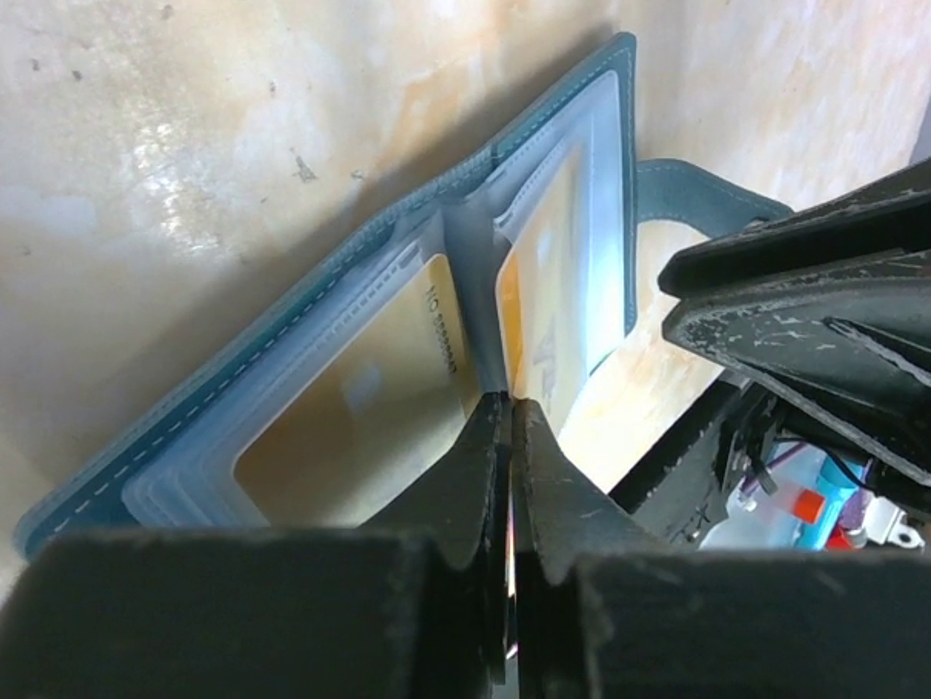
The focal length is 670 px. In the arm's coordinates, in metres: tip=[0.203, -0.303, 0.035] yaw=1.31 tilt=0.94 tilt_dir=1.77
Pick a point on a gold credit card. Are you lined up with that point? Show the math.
Gold credit card: pixel (374, 421)
Going straight down, the gripper lands at: (437, 381)
Error right in the image ≈ -0.033 m
Error up in the image ≈ 0.015 m (as if seen from straight overhead; perspective puts the point's pixel below the landing spot)
Image right, in the arm's axes = (cos(yaw), sin(yaw)) = (cos(1.31), sin(1.31)) = (0.258, 0.966)
Image up, in the arm's axes = (-sin(yaw), cos(yaw)) = (-0.966, 0.258)
Move = error right · image right + error up · image up = -0.033 · (0.258, 0.966) + 0.015 · (-0.966, 0.258) = (-0.023, -0.028) m
New position = tip + move = (0.203, -0.303) + (-0.023, -0.028) = (0.180, -0.331) m
Distance to move = √((-0.023)² + (-0.028)²) = 0.036 m
Lined up (within 0.02 m)? 0.036 ≥ 0.02, so no
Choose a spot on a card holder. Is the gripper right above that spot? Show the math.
Card holder: pixel (160, 480)
Going straight down, the gripper lands at: (437, 381)
Error right in the image ≈ -0.070 m
Error up in the image ≈ 0.026 m (as if seen from straight overhead; perspective puts the point's pixel below the landing spot)
Image right, in the arm's axes = (cos(yaw), sin(yaw)) = (cos(1.31), sin(1.31)) = (0.258, 0.966)
Image up, in the arm's axes = (-sin(yaw), cos(yaw)) = (-0.966, 0.258)
Move = error right · image right + error up · image up = -0.070 · (0.258, 0.966) + 0.026 · (-0.966, 0.258) = (-0.043, -0.061) m
New position = tip + move = (0.203, -0.303) + (-0.043, -0.061) = (0.160, -0.364) m
Distance to move = √((-0.043)² + (-0.061)²) = 0.075 m
Lined up (within 0.02 m)? 0.075 ≥ 0.02, so no
